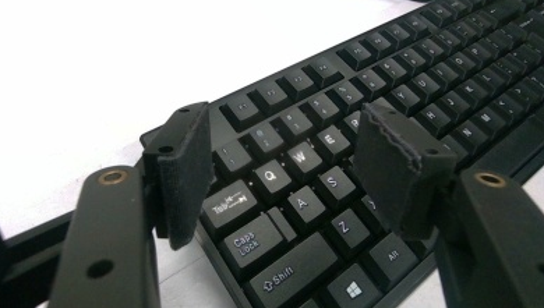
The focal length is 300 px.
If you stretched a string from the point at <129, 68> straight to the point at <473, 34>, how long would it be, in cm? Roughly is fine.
23

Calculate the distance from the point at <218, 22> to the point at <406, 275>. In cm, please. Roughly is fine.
20

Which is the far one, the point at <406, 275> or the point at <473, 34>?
point at <473, 34>

